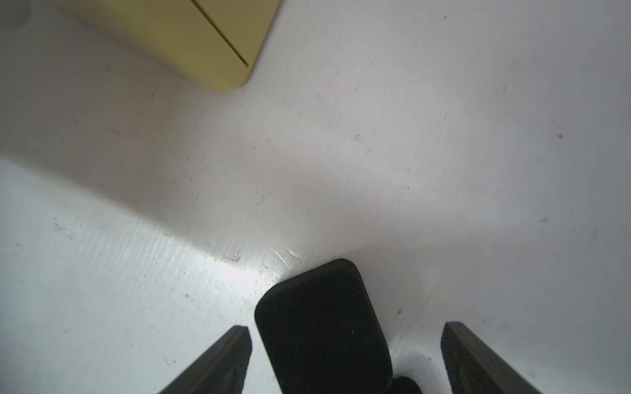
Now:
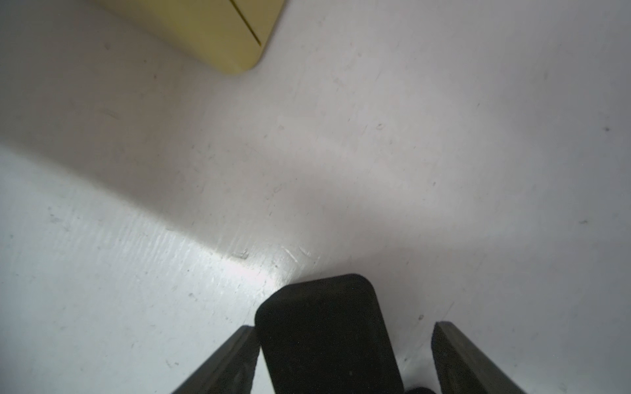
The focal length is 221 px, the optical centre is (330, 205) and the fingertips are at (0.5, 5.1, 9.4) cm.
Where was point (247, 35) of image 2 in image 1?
[234, 59]
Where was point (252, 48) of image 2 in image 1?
[240, 69]
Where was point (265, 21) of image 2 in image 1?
[251, 46]
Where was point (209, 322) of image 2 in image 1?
[204, 321]
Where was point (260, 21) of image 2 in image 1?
[246, 47]
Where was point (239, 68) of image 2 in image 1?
[229, 87]
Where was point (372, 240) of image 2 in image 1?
[354, 240]
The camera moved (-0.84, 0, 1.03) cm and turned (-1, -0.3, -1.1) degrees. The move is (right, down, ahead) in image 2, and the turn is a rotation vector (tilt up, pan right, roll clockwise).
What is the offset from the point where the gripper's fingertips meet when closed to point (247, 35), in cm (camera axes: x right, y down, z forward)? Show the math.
Match in image 1: (234, 59)
Lens distortion: small
With the camera's turn undone = (234, 59) rotated by (1, 0.3, 1.1) degrees = (237, 52)
Disparity in y = 52 - 35 = 17 px
Pixels from centre = 52 - 205 = -153 px
Depth = (focal length × move down - pixels from centre × move ahead) / disparity = (221 × 0 - (-153) × 1.03) / 17 = (0 - (-157.59)) / 17 = 157.59 / 17 = 9.3 cm
Right of the camera ≈ -3.5 cm
Down from the camera ≈ -6.7 cm
Offset = (right, down, depth) - fingertips = (-3.5, -6.7, 9.3) - (0.5, 5.1, 9.4) = (-4.0, -11.8, -0.1) cm
Between the fingers? no
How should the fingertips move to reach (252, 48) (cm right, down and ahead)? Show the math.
Match in image 1: (240, 69)
Lens distortion: small
With the camera's turn undone = (240, 69) rotated by (1, 0.3, 1.1) degrees = (243, 62)
Disparity in y = 62 - 48 = 14 px
Pixels from centre = 62 - 205 = -143 px
Depth = (focal length × move down - pixels from centre × move ahead) / disparity = (221 × 0 - (-143) × 1.03) / 14 = (0 - (-147.29)) / 14 = 147.29 / 14 = 10.5 cm
Right of the camera ≈ -3.8 cm
Down from the camera ≈ -7.0 cm
Offset = (right, down, depth) - fingertips = (-3.8, -7.0, 10.5) - (0.5, 5.1, 9.4) = (-4.3, -12.1, 1.1) cm
Between the fingers? no
